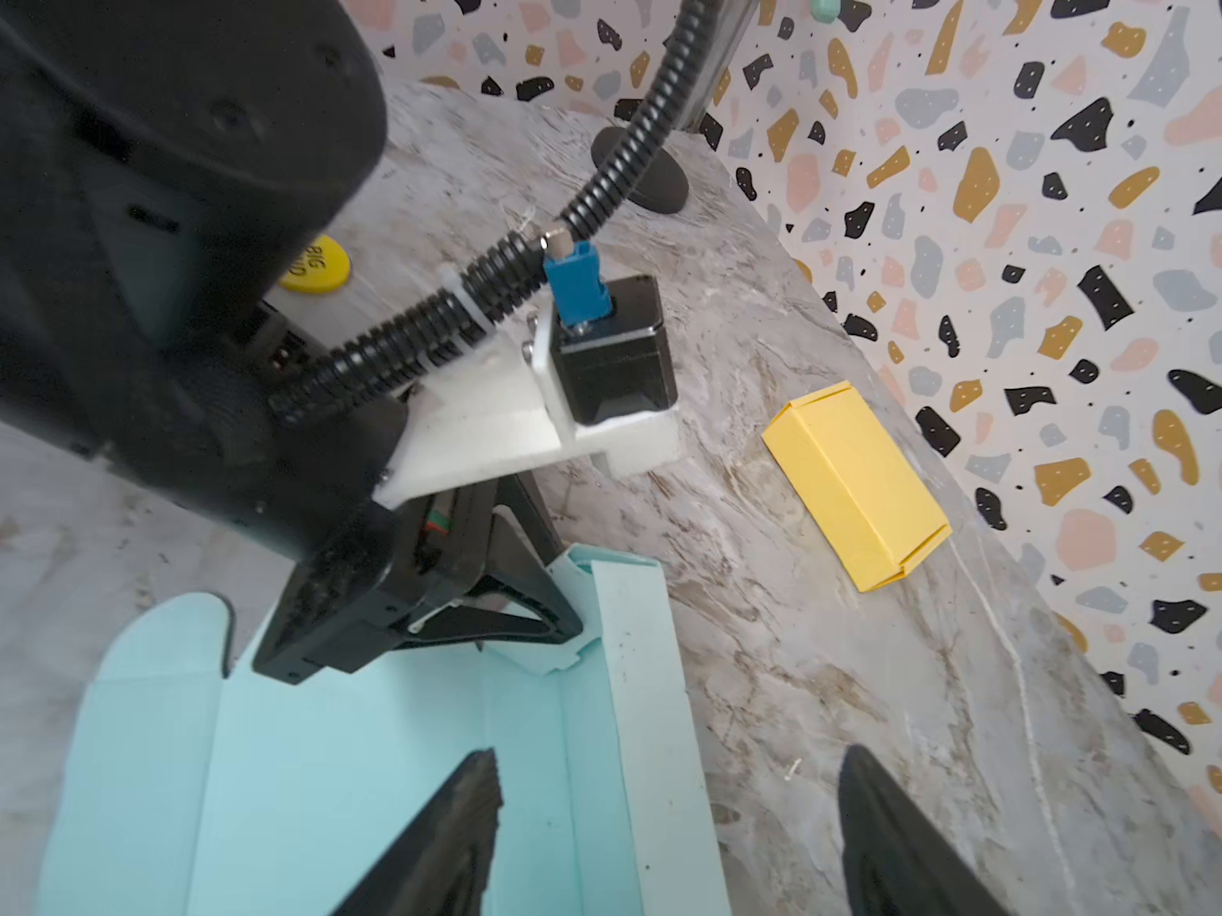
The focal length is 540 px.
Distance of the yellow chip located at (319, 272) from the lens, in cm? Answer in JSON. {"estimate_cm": 33.3}
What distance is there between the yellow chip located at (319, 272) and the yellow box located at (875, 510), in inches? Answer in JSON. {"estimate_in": 16.4}
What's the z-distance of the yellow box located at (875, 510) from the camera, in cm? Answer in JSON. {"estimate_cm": 42.3}
